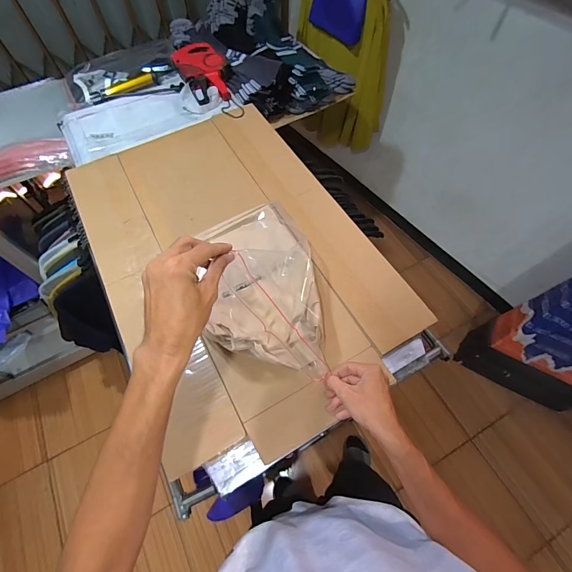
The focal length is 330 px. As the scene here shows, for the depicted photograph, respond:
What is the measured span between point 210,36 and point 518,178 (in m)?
1.292

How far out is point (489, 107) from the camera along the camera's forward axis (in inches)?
51.04

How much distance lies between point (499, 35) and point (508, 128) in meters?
0.321

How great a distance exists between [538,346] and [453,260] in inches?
22.26

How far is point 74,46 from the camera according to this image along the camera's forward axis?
1611 mm

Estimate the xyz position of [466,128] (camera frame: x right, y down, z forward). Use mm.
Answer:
(778, -679, 1397)

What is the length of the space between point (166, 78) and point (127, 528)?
3.524ft

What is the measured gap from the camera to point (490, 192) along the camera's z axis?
56.68 inches

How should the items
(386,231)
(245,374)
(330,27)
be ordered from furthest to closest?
(386,231) → (330,27) → (245,374)

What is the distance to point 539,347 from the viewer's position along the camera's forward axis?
1.270m

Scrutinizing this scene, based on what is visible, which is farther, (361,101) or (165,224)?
(361,101)

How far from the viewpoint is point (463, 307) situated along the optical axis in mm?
1623

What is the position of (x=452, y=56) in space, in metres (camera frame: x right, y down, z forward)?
(0.669, -0.920, 1.302)

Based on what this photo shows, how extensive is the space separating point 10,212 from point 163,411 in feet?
4.105

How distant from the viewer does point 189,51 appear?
0.938m

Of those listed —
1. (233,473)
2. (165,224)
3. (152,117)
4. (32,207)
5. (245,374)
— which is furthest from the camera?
(32,207)

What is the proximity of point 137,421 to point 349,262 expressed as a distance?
45.4 cm

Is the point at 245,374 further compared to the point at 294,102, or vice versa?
the point at 294,102

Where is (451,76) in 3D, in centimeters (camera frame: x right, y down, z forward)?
(68.3, -86.3, 133.9)

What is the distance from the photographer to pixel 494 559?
1.178 feet

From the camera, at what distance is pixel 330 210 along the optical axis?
0.692 m

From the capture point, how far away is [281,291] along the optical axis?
59.6cm

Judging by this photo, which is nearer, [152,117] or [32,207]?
[152,117]
